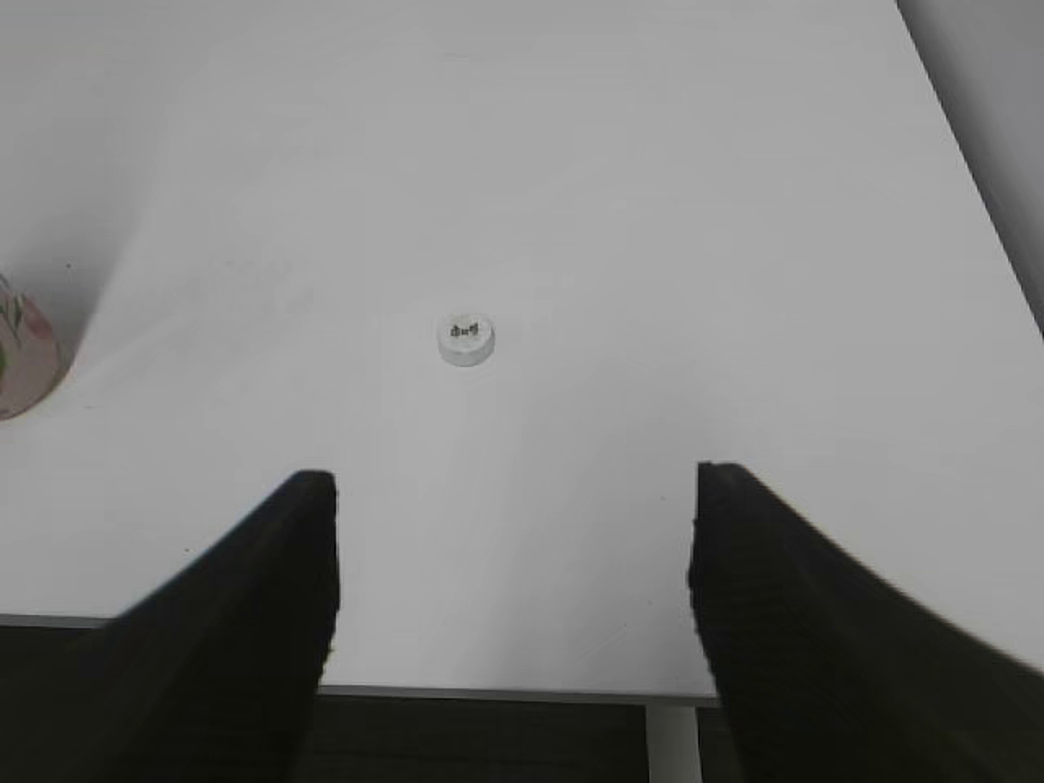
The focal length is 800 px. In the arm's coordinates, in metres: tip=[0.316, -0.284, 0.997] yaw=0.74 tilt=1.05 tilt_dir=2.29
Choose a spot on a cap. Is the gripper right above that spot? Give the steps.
Cap: at (468, 338)
Where the gripper would land: (495, 779)
Gap right in the picture ≈ -0.014 m
Gap up in the picture ≈ 0.204 m
Picture right, in the arm's axes = (cos(yaw), sin(yaw)) = (cos(0.74), sin(0.74)) = (0.738, 0.674)
Picture up, in the arm's axes = (-sin(yaw), cos(yaw)) = (-0.674, 0.738)
Move = gap right * picture right + gap up * picture up = -0.014 * (0.738, 0.674) + 0.204 * (-0.674, 0.738) = (-0.148, 0.141) m
Goal = tip + move = (0.316, -0.284) + (-0.148, 0.141) = (0.168, -0.143) m
Length of the move = sqrt((-0.148)^2 + 0.141^2) = 0.204 m
Lined up (within 0.02 m)? 0.204 >= 0.02, so no
